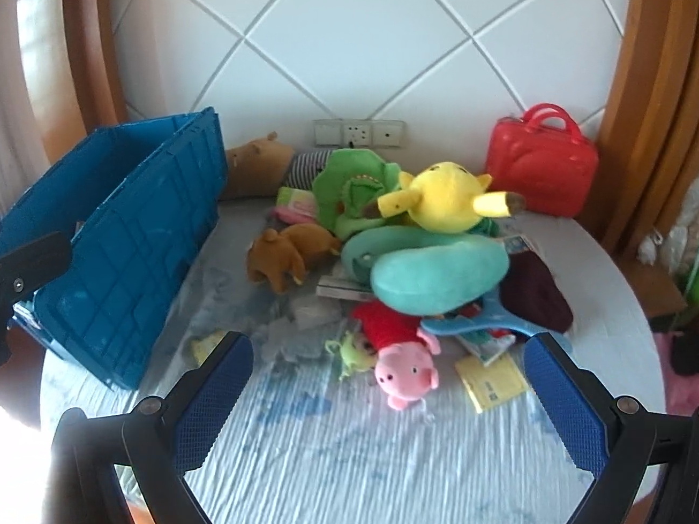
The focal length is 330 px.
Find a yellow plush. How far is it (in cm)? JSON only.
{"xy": [444, 199], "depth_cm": 54.0}
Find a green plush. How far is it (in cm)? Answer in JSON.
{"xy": [355, 175], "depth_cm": 68.6}
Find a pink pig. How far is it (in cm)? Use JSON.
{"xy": [406, 373], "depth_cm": 43.8}
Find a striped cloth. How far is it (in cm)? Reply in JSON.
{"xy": [305, 166], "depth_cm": 81.2}
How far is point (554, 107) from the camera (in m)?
0.746
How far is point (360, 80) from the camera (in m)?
0.803
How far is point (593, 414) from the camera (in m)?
0.063
